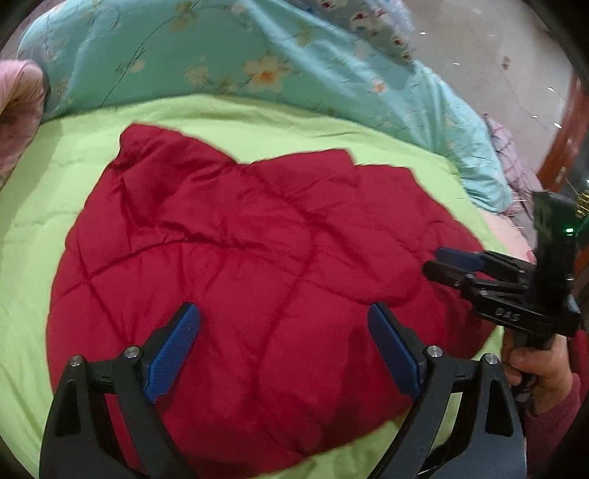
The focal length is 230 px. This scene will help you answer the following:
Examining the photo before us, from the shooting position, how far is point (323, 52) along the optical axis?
388 mm

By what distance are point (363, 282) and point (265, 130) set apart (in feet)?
1.362

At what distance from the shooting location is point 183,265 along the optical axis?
136 mm

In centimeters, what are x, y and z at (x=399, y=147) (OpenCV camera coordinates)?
(36.6, -29.5, 60.7)

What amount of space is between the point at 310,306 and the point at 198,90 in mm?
491

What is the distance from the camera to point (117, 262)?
0.128 m

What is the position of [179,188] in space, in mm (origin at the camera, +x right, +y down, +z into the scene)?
(-89, -45, 177)

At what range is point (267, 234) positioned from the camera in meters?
0.168

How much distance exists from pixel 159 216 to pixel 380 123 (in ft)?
2.156

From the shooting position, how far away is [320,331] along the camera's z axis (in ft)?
0.417

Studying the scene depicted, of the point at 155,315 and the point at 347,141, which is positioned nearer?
the point at 155,315

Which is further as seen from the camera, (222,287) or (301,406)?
(222,287)

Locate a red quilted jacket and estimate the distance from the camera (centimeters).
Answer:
(250, 265), 14.7 centimeters

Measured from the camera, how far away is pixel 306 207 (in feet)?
0.668

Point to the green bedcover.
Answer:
[55, 177]

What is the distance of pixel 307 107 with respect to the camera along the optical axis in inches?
19.58

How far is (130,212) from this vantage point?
0.481 ft

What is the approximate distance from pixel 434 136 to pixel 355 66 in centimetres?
45.0

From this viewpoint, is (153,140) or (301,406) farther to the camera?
(153,140)
